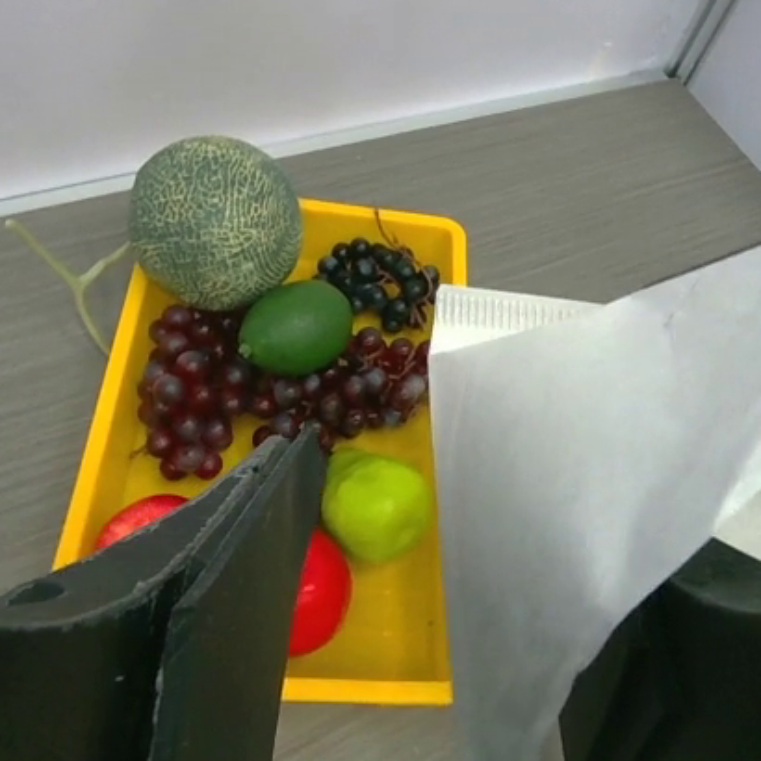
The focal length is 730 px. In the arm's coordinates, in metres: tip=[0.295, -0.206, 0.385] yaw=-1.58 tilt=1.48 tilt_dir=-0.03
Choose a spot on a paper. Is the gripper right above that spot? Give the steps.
Paper: at (609, 466)
Going straight down, the gripper lands at: (314, 731)
Offset right in the picture ≈ 0.012 m
Offset up in the picture ≈ -0.029 m (measured in the arm's xy plane; from this camera angle, the point appears above the landing spot)
Picture right, in the arm's axes = (cos(yaw), sin(yaw)) = (cos(-1.58), sin(-1.58)) = (-0.009, -1.000)
Picture up, in the arm's axes = (-sin(yaw), cos(yaw)) = (1.000, -0.009)
Move = offset right × picture right + offset up × picture up = 0.012 × (-0.009, -1.000) + (-0.029) × (1.000, -0.009) = (-0.029, -0.012) m
Goal = tip + move = (0.295, -0.206) + (-0.029, -0.012) = (0.266, -0.218) m
Length of the move = √((-0.029)² + (-0.012)²) = 0.031 m
Lined up (within 0.02 m)? 0.031 ≥ 0.02, so no
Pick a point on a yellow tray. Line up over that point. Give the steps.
Yellow tray: at (386, 657)
Going straight down, the gripper lands at: (314, 731)
Offset right in the picture ≈ 0.044 m
Offset up in the picture ≈ 0.044 m
Picture right, in the arm's axes = (cos(yaw), sin(yaw)) = (cos(-1.58), sin(-1.58)) = (-0.009, -1.000)
Picture up, in the arm's axes = (-sin(yaw), cos(yaw)) = (1.000, -0.009)
Move = offset right × picture right + offset up × picture up = 0.044 × (-0.009, -1.000) + 0.044 × (1.000, -0.009) = (0.044, -0.044) m
Goal = tip + move = (0.295, -0.206) + (0.044, -0.044) = (0.339, -0.250) m
Length of the move = √(0.044² + (-0.044)²) = 0.062 m
Already lined up (within 0.02 m)? 0.062 ≥ 0.02, so no
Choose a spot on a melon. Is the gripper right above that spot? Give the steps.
Melon: at (212, 212)
Going straight down, the gripper lands at: (314, 731)
Offset right in the picture ≈ -0.096 m
Offset up in the picture ≈ 0.276 m
Picture right, in the arm's axes = (cos(yaw), sin(yaw)) = (cos(-1.58), sin(-1.58)) = (-0.009, -1.000)
Picture up, in the arm's axes = (-sin(yaw), cos(yaw)) = (1.000, -0.009)
Move = offset right × picture right + offset up × picture up = -0.096 × (-0.009, -1.000) + 0.276 × (1.000, -0.009) = (0.277, 0.094) m
Goal = tip + move = (0.295, -0.206) + (0.277, 0.094) = (0.572, -0.112) m
Length of the move = √(0.277² + 0.094²) = 0.293 m
Lined up (within 0.02 m)? 0.293 ≥ 0.02, so no
